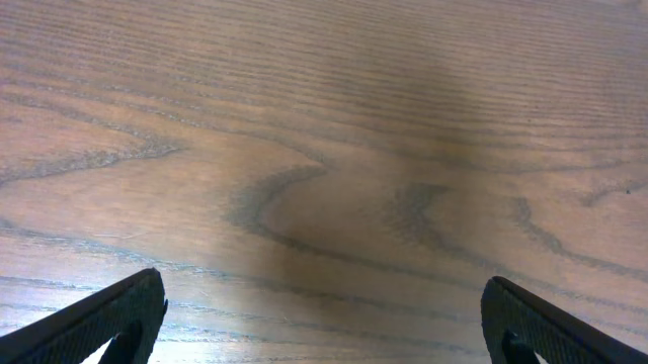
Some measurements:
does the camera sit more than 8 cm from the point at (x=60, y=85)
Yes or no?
Yes.
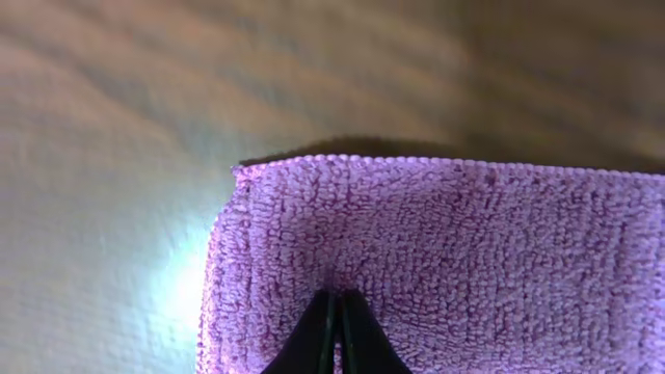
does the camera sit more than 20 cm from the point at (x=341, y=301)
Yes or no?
No.
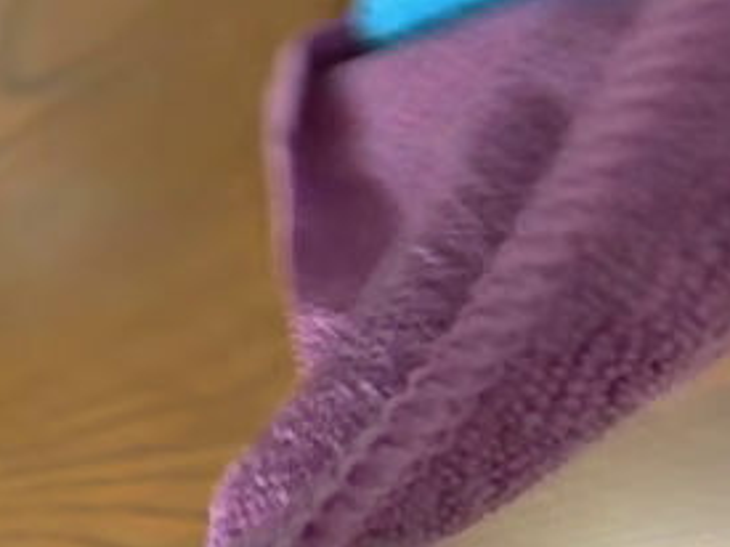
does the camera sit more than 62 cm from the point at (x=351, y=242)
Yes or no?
No.
